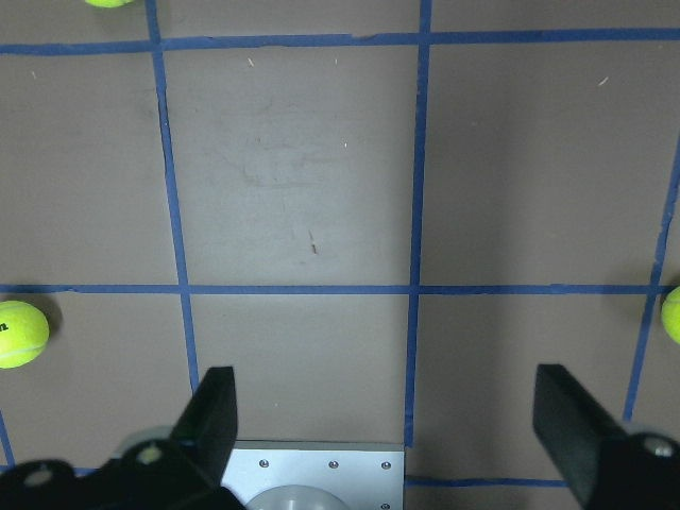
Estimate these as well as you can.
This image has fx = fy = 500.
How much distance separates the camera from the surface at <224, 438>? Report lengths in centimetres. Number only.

13.1

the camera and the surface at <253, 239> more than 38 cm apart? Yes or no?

Yes.

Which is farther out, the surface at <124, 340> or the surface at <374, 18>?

surface at <124, 340>

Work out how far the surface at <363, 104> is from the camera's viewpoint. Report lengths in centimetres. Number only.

45.4

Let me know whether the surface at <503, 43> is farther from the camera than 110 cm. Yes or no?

No.

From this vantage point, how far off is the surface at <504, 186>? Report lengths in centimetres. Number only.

47.3

